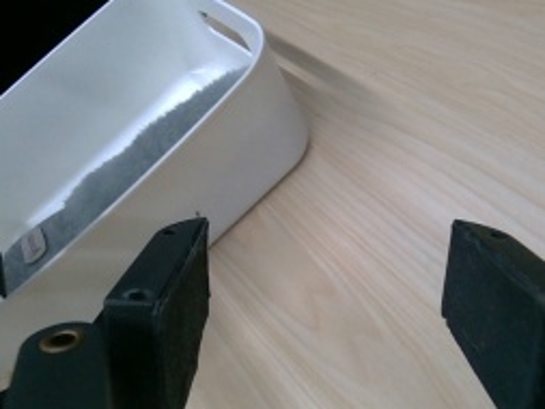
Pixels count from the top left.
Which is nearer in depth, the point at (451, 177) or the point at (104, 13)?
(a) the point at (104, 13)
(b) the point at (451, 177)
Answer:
(b) the point at (451, 177)
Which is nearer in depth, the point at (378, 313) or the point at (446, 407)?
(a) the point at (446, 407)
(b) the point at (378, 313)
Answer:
(a) the point at (446, 407)
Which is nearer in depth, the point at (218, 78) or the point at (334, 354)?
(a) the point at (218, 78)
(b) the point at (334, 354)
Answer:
(b) the point at (334, 354)
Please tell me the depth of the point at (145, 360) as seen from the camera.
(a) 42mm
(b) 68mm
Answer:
(b) 68mm
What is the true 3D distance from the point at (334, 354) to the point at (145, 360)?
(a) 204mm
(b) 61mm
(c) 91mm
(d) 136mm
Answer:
(a) 204mm
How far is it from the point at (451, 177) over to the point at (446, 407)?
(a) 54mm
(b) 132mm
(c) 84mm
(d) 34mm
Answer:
(b) 132mm
